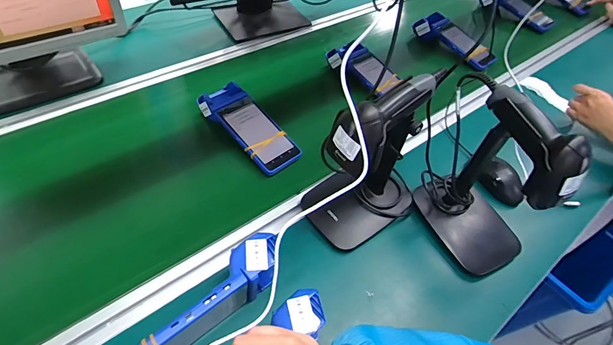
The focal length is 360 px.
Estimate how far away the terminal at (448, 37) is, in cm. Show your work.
Opposite edges: (420, 19), (490, 65)
Actual size: about 22.5 cm
Apparent size = sqrt((490 - 420)^2 + (65 - 19)^2) = 84 px
Distance from the camera = focal length * actual size / apparent size = 360 * 22.5 / 84 = 96.4 cm
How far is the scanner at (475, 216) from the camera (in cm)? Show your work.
Opposite edges: (545, 114), (450, 253)
Actual size: about 24.0 cm
Apparent size = sqrt((545 - 450)^2 + (253 - 114)^2) = 168 px
Distance from the camera = focal length * actual size / apparent size = 360 * 24.0 / 168 = 51.4 cm
